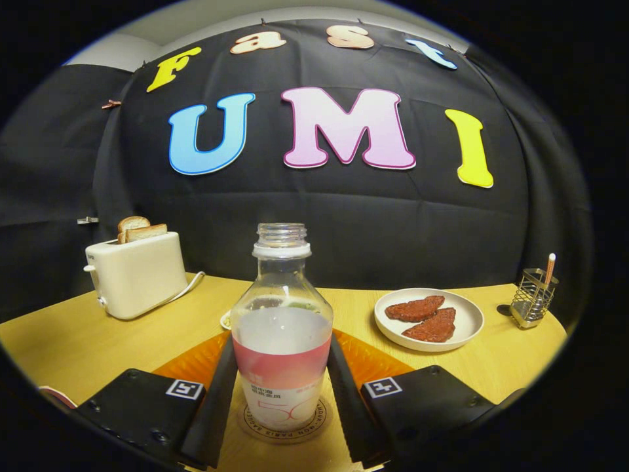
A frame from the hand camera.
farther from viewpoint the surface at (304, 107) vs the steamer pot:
No steamer pot in this image.
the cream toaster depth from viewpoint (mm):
279
